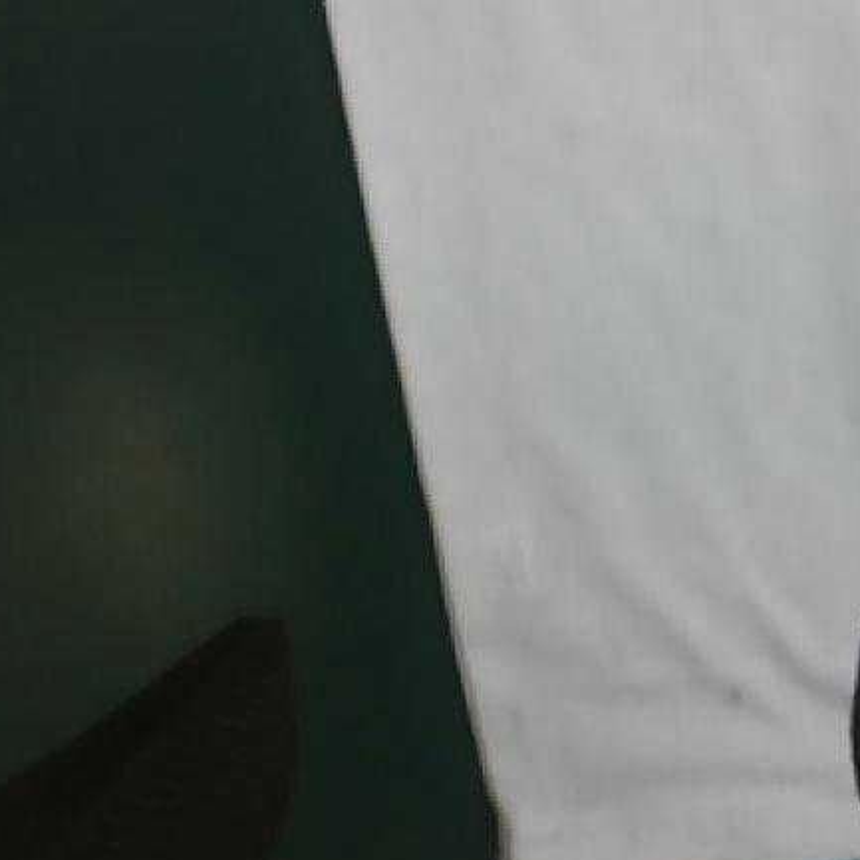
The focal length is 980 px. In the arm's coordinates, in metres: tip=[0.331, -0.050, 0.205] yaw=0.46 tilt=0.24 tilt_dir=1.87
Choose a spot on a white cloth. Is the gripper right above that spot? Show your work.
White cloth: at (803, 322)
Spot straight below the gripper: (557, 485)
Offset right in the picture ≈ 0.063 m
Offset up in the picture ≈ 0.040 m
Picture right, in the arm's axes = (cos(yaw), sin(yaw)) = (cos(0.46), sin(0.46)) = (0.896, 0.444)
Picture up, in the arm's axes = (-sin(yaw), cos(yaw)) = (-0.444, 0.896)
Move = offset right · picture right + offset up · picture up = 0.063 · (0.896, 0.444) + 0.040 · (-0.444, 0.896) = (0.039, 0.064) m
Target = tip + move = (0.331, -0.050) + (0.039, 0.064) = (0.370, 0.014) m
Length of the move = √(0.039² + 0.064²) = 0.075 m
Lined up (within 0.02 m)? 0.075 ≥ 0.02, so no
